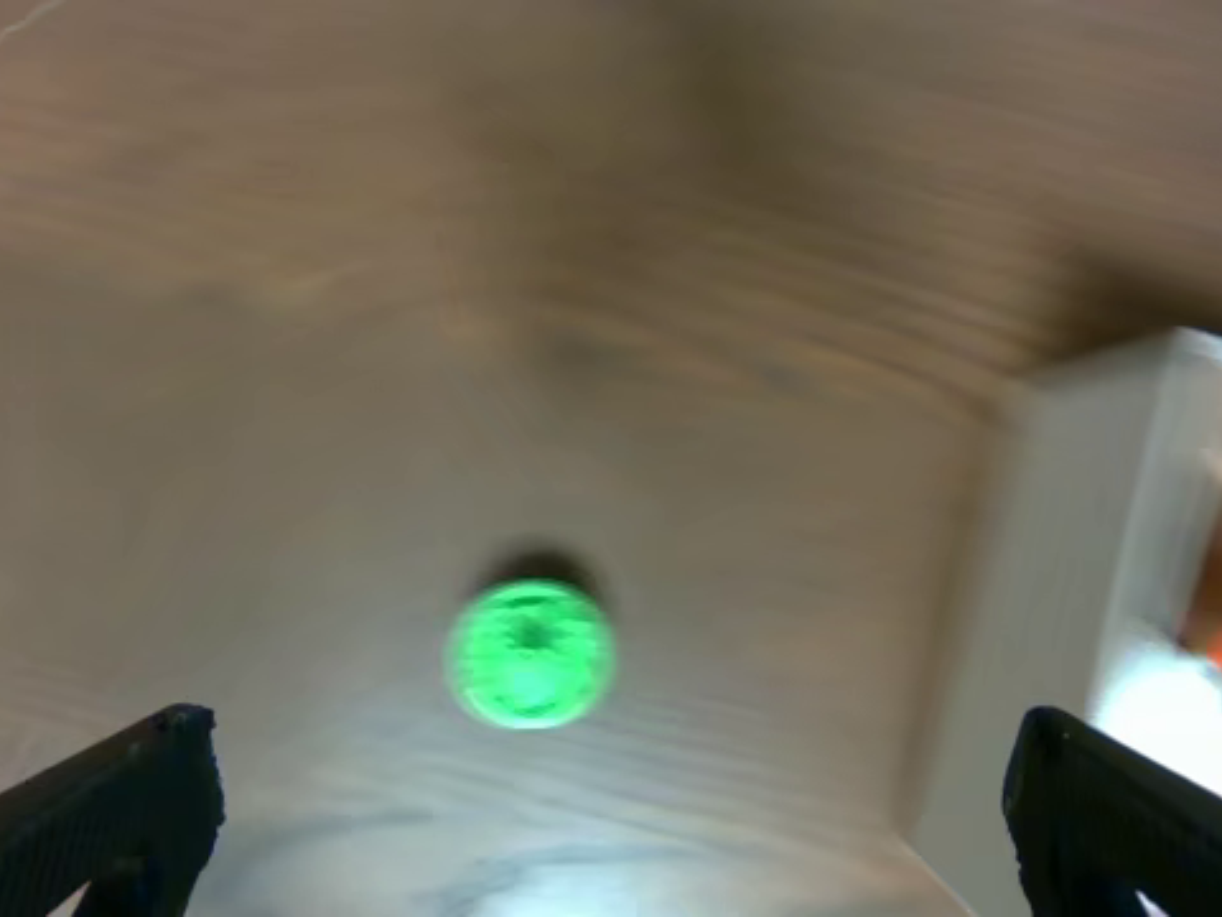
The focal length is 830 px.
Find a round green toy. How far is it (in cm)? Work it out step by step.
Location: (530, 645)
Opposite edges: (532, 579), (532, 727)
Apparent size = 727 − 579 = 148 px
Physical size ≈ 5.2 cm
Distance from the camera = focal length × physical size / apparent size = 830 × 5.2 / 148 = 29.2 cm
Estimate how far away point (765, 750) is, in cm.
32.1
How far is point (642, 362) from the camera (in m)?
0.327
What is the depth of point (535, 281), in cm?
32.7
